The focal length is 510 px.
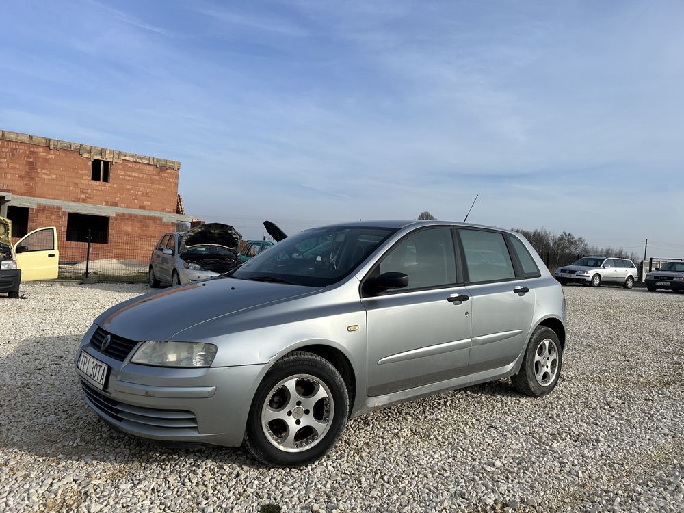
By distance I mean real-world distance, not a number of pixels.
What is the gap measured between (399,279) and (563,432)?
1.96m

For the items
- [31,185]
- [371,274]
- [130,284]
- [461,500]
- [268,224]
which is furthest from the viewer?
[31,185]

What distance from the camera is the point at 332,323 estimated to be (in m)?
3.31

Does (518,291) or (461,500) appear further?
(518,291)

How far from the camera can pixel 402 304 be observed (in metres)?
3.72

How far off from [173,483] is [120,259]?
24.7m

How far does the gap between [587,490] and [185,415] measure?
2.48m

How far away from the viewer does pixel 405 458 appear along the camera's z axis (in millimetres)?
3463

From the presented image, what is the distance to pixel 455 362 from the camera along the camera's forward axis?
4.07 m

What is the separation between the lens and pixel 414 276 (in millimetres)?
3977

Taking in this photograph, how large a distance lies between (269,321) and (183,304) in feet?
2.36

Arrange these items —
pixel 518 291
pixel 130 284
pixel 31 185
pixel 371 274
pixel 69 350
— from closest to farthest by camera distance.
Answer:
pixel 371 274
pixel 518 291
pixel 69 350
pixel 130 284
pixel 31 185

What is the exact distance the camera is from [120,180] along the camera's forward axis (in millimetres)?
26422

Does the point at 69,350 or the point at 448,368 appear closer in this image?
the point at 448,368

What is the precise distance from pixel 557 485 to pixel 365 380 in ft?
4.45

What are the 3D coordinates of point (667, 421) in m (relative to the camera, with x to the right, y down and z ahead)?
(2.84, 1.44, 4.42)

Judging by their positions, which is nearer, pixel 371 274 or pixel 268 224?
pixel 371 274

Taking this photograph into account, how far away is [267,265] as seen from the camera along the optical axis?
433 cm

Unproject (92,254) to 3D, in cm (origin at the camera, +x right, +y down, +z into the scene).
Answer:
(-1227, -12, 2494)

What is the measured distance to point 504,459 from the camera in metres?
3.51

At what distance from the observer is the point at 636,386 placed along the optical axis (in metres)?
5.60

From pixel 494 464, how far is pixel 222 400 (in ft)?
6.19

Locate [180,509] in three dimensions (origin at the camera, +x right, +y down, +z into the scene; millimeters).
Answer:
(-878, 1372, 2752)
